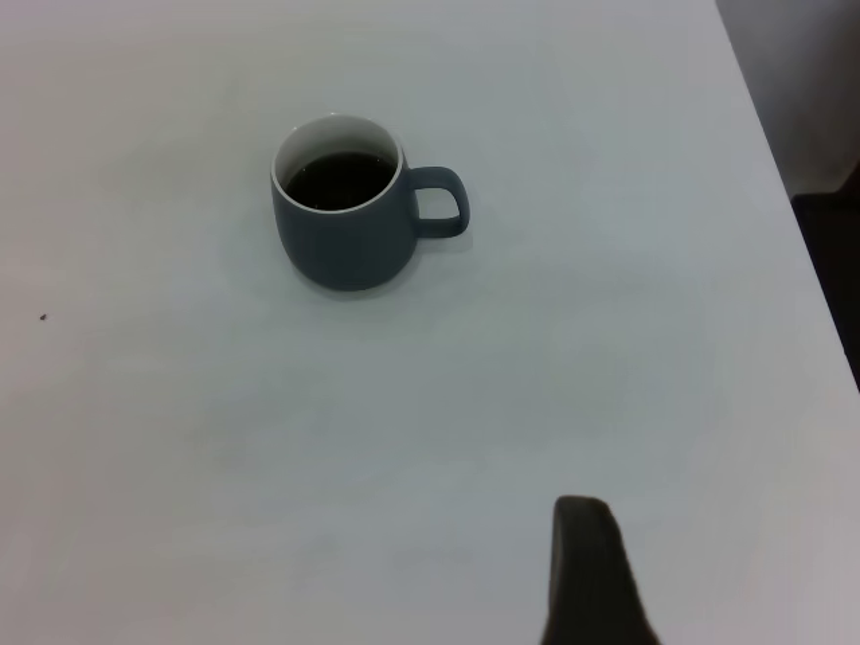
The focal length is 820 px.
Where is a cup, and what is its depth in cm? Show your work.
Pixel: (351, 249)
Endpoints: (312, 122), (405, 265)
Size in the image = √((405 − 312)² + (265 − 122)²) = 171 px
True size ≈ 11.7 cm
Distance from the camera = focal length × true size ÷ size in the image = 820 × 11.7 ÷ 171 = 56.1 cm
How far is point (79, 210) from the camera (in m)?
0.60
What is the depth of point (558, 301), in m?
0.56
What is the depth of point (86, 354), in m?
0.54
